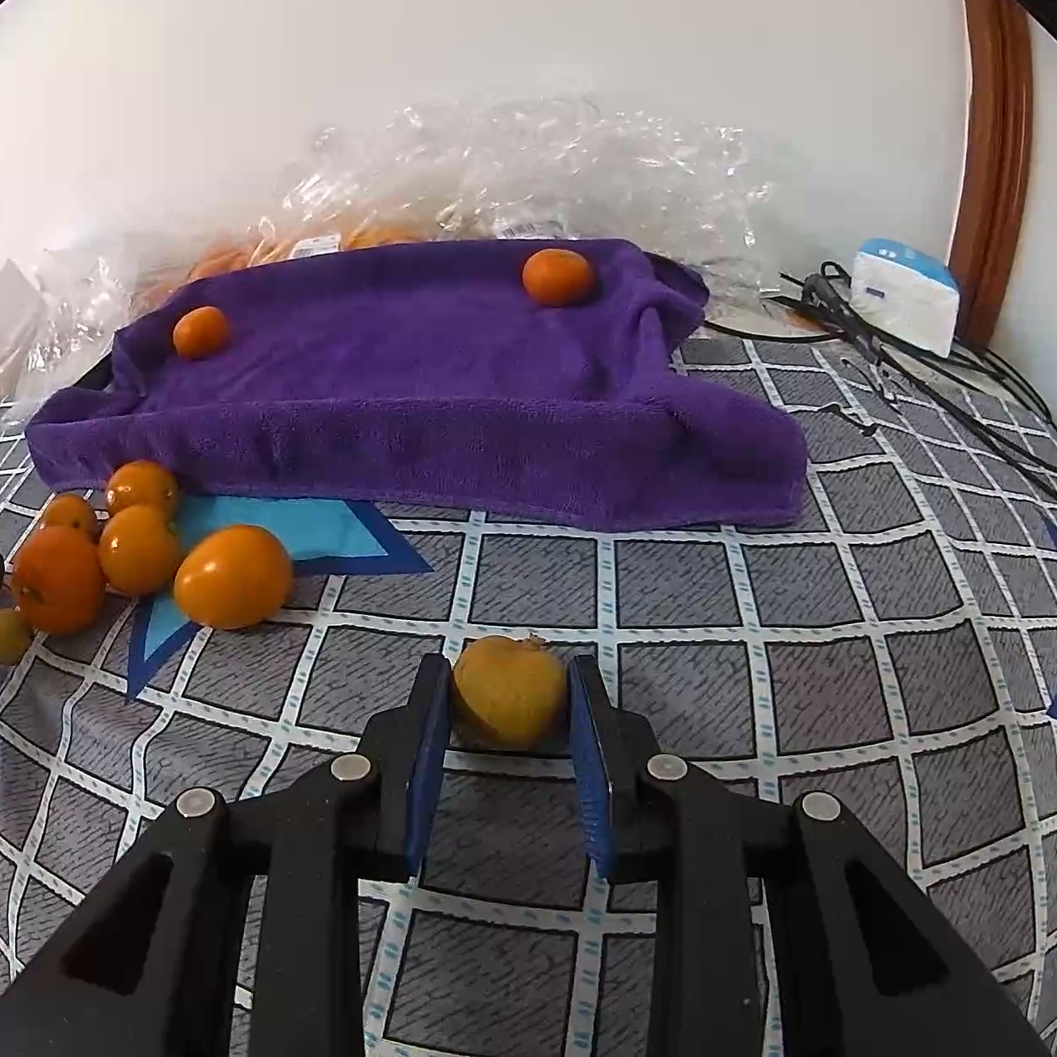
gripper aperture needed for the dull yellow fruit near 511,700? Answer: Approximately 0.9 inches.
Range to the dull yellow fruit near 511,700? Answer: Looks like 3.8 inches.
